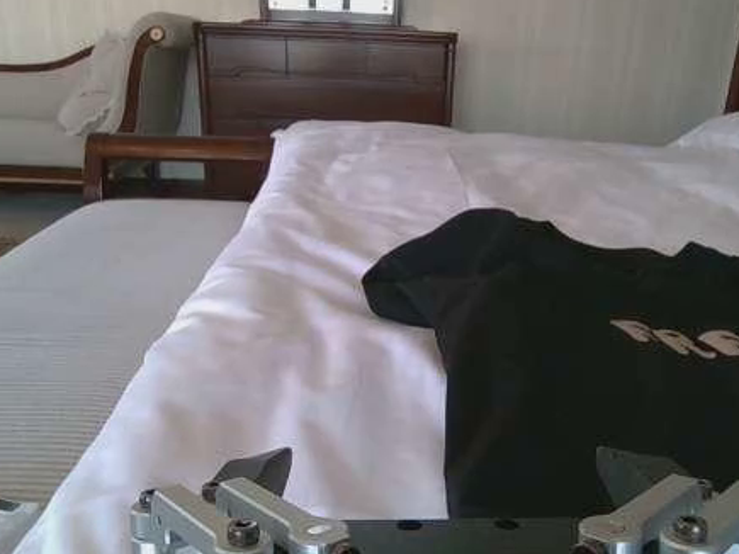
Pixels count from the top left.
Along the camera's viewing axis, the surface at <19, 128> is 10.0 ft out.
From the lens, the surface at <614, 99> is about 11.7 ft away.
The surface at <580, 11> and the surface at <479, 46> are 1.8 ft apart.
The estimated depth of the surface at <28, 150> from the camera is 9.8 ft.
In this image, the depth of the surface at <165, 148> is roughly 5.5 ft.
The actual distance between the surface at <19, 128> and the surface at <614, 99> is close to 9.6 ft.
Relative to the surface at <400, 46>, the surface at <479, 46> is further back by 1.5 ft.
